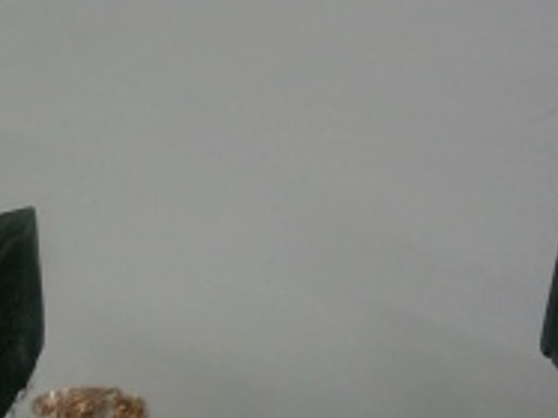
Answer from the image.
Of the spot at x=425, y=270 and the spot at x=452, y=168, the camera is farther from the spot at x=452, y=168.
The spot at x=416, y=207 and the spot at x=464, y=183 are 1.9 cm apart.
The image puts the spot at x=464, y=183 at a depth of 21.6 cm.
